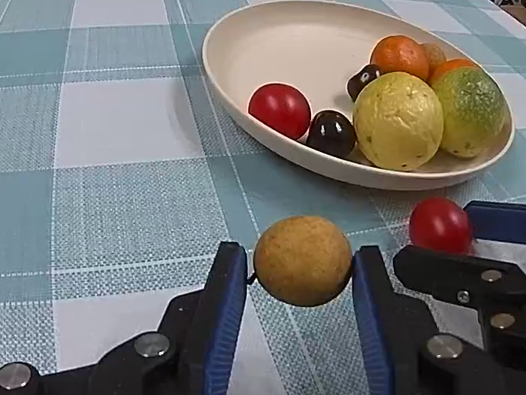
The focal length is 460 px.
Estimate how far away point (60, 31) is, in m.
0.299
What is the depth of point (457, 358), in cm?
7.5
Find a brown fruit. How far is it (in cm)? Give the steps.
Pixel: (303, 259)
Edges: (253, 261), (351, 261)
Span in the image = 351 - 253 = 98 px
True span: about 2.5 cm
Depth = focal length * true span / span in the image = 460 * 2.5 / 98 = 11.7 cm
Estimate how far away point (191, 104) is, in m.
0.262
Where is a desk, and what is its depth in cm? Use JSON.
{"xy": [13, 117], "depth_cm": 22.1}
